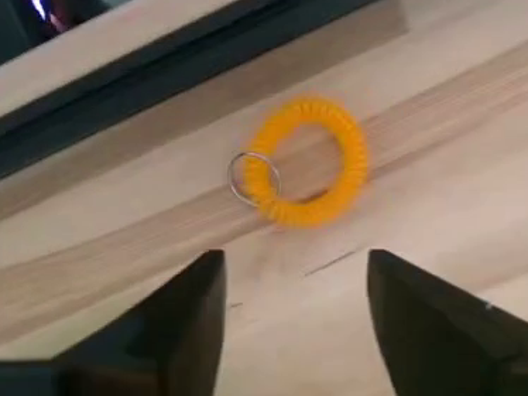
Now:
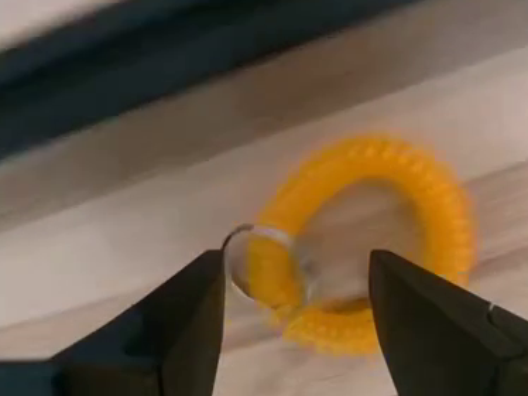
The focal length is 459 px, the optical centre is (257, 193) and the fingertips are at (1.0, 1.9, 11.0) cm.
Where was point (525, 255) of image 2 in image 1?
[402, 161]
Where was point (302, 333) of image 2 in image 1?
[279, 218]
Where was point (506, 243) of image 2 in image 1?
[389, 156]
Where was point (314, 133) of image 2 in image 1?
[277, 101]
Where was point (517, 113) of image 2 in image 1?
[385, 81]
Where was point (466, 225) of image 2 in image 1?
[363, 149]
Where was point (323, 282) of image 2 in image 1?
[289, 187]
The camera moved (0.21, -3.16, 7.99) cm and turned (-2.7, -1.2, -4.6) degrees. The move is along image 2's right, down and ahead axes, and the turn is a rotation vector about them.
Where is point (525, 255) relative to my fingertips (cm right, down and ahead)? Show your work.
In image 1: (402, 161)
Lens distortion: small
With the camera's turn undone = (402, 161) rotated by (2.7, 1.2, 4.6) degrees = (416, 151)
Parallax in x = 416 - 525 = -109 px
Pixels from centre = 416 - 257 = 159 px
Depth = (focal length × move right - pixels from centre × move ahead) / parallax = (459 × 0.21 - 159 × 7.99) / (-109) = (96.39 - 1270.41) / (-109) = -1174.02 / (-109) = 10.8 cm
Right of the camera = (x - centre x) × depth / focal length = (525 - 257) × 10.8 / 459 = 6.3 cm
Down from the camera = (y - centre y) × depth / focal length = (255 - 193) × 10.8 / 459 = 1.5 cm
From the fingertips = (right, down, depth) - fingertips = (6.3, 1.5, 10.8) - (1.0, 1.9, 11.0) = (5.3, -0.4, -0.2) cm
Would the fingertips close on that exact spot? no
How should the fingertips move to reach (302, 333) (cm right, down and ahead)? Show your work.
In image 1: (279, 218)
Lens distortion: small
With the camera's turn undone = (279, 218) rotated by (2.7, 1.2, 4.6) degrees = (287, 198)
Parallax in y = 198 - 333 = -135 px
Pixels from centre = 198 - 193 = 5 px
Depth = (focal length × move down - pixels from centre × move ahead) / parallax = (459 × (-3.16) - 5 × 7.99) / (-135) = (-1450.44 - 39.95) / (-135) = -1490.39 / (-135) = 11.0 cm
Right of the camera = (x - centre x) × depth / focal length = (302 - 257) × 11.0 / 459 = 1.1 cm
Down from the camera = (y - centre y) × depth / focal length = (333 - 193) × 11.0 / 459 = 3.4 cm
From the fingertips = (right, down, depth) - fingertips = (1.1, 3.4, 11.0) - (1.0, 1.9, 11.0) = (0.1, 1.5, 0.0) cm
Would the fingertips close on that exact spot? maybe
